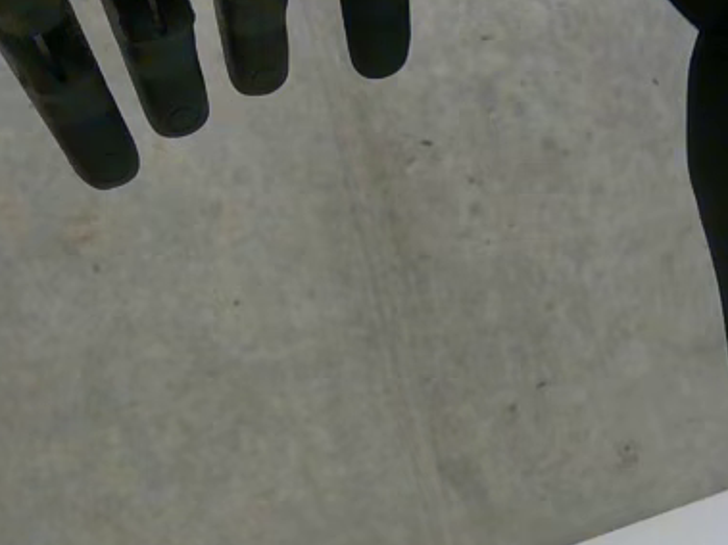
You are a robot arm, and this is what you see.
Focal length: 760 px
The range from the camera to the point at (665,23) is 81.3 centimetres.
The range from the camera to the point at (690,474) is 76.9 centimetres.
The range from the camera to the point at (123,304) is 67.1 centimetres.
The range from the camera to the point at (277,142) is 71.4 centimetres.
